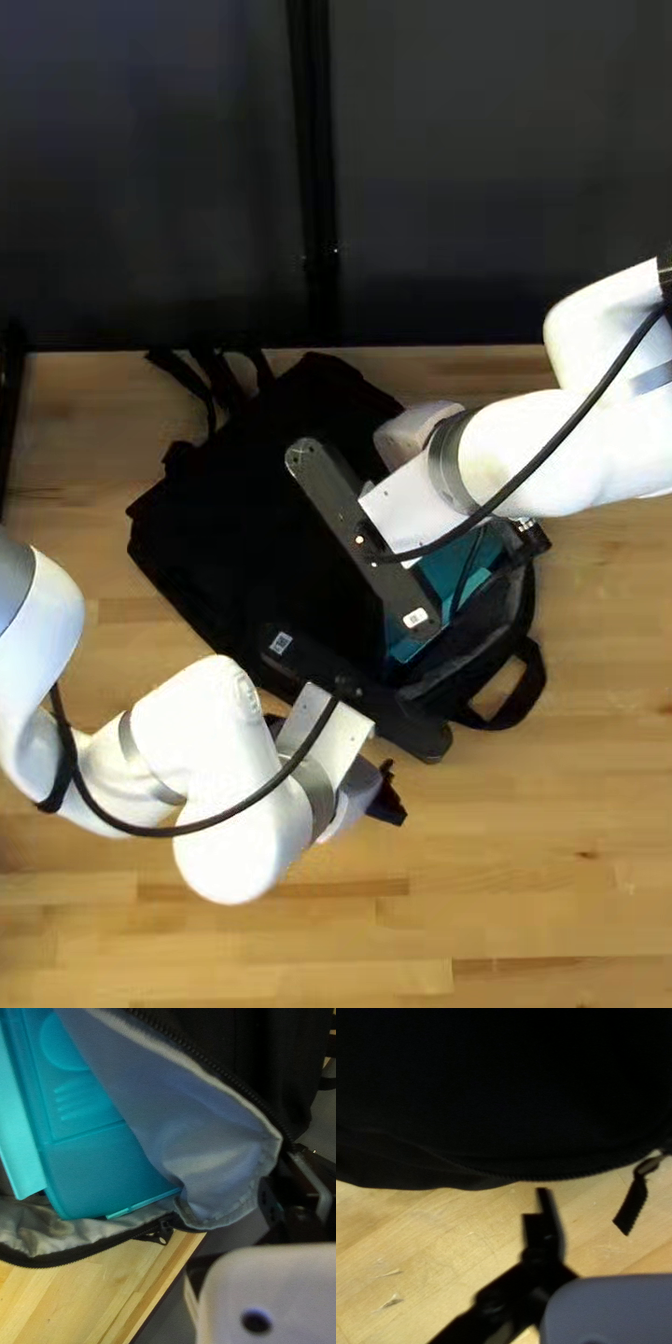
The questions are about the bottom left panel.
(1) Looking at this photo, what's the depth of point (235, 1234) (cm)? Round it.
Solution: The camera is 68 cm from point (235, 1234).
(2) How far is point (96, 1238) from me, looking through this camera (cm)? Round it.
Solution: I'd estimate 23 cm.
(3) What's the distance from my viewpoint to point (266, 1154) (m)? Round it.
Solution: 0.15 m, roughly.
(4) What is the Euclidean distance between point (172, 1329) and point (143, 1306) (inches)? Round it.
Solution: 8 in
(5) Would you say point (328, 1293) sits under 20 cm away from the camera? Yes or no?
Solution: yes
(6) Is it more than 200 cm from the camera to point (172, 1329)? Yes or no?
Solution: no
